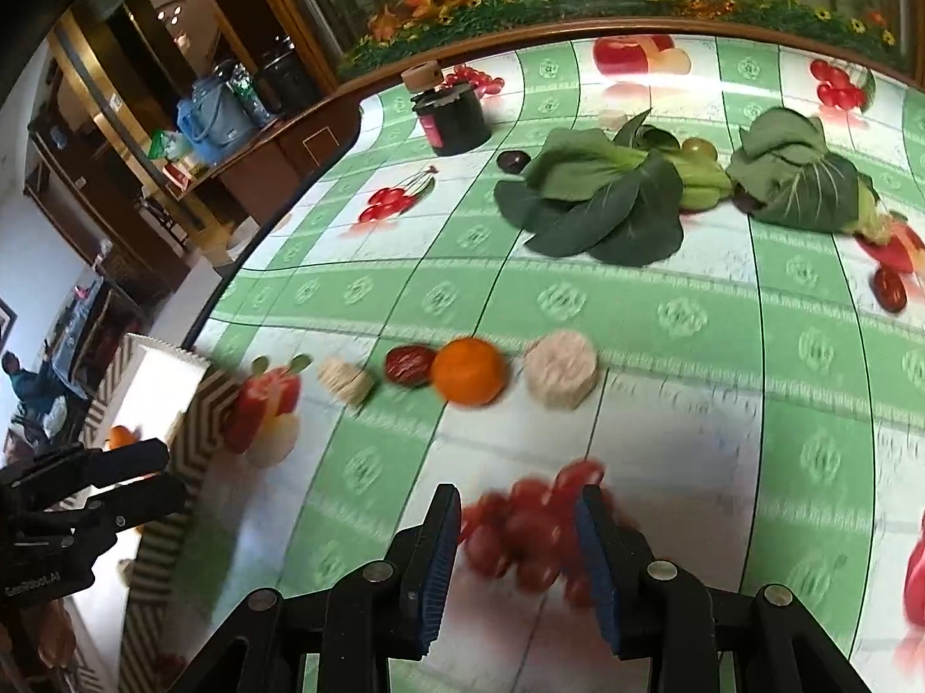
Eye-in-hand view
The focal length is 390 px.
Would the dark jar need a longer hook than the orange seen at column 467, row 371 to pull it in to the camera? Yes.
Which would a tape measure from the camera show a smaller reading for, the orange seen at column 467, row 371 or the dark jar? The orange.
